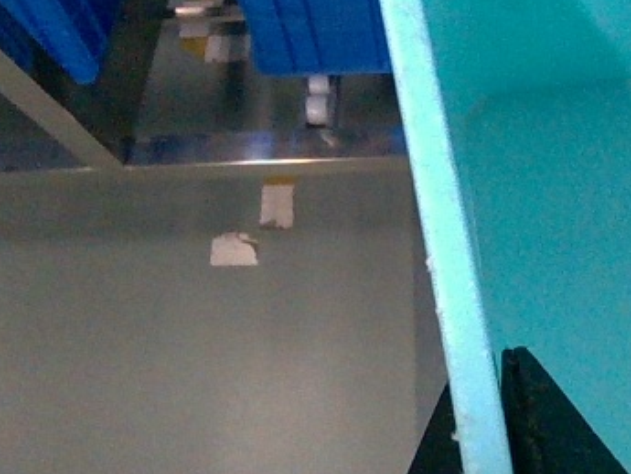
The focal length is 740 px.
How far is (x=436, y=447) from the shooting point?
7.5 cm

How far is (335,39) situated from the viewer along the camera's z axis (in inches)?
31.01

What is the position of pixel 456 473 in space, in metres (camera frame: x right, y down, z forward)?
(0.014, 0.023, 0.072)

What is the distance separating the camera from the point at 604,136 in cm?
15.9

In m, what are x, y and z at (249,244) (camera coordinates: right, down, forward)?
(-0.097, 0.011, 1.162)

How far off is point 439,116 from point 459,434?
0.105 ft

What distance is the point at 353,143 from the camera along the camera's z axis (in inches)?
32.99

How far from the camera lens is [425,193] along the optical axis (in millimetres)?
74

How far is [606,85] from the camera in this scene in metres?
0.160

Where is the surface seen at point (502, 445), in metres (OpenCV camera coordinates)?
(0.018, 0.020, 0.071)

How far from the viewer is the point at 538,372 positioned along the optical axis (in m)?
0.085

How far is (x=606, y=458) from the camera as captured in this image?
73 mm

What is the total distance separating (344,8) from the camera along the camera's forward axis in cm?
75.8

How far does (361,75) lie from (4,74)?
36.4 centimetres
